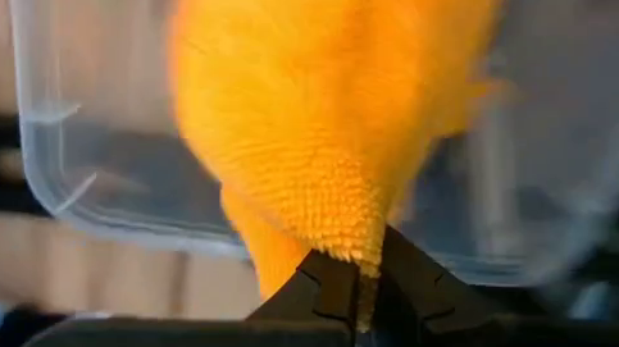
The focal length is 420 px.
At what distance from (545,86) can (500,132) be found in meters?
0.049

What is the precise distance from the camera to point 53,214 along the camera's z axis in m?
0.324

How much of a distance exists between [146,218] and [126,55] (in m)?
0.132

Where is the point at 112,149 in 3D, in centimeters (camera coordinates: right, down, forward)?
(-15.1, -1.9, 32.3)

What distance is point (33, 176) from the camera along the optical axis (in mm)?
318

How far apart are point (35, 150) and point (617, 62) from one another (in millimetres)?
456

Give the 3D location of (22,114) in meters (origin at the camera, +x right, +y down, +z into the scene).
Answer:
(-0.208, -0.043, 0.305)

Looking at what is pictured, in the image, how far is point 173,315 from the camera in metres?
0.406

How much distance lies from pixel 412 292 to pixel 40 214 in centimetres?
35.4

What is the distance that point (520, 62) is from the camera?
0.311 metres

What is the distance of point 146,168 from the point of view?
0.332m

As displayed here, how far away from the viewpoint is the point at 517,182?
1.188 ft

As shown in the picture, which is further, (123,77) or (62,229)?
(62,229)

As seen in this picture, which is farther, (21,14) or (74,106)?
(74,106)

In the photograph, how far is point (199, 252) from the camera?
373mm

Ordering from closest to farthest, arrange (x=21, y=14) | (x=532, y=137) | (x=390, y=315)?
(x=390, y=315)
(x=21, y=14)
(x=532, y=137)

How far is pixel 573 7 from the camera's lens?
29.5cm

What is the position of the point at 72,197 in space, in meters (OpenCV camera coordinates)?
(-0.188, 0.019, 0.335)

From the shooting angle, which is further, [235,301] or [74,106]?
[235,301]

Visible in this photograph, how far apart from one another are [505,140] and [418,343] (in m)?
0.320

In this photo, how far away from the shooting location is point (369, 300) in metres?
0.086

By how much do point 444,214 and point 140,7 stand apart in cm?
29.2

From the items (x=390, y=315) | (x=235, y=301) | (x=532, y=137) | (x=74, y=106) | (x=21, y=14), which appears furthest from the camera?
(x=235, y=301)
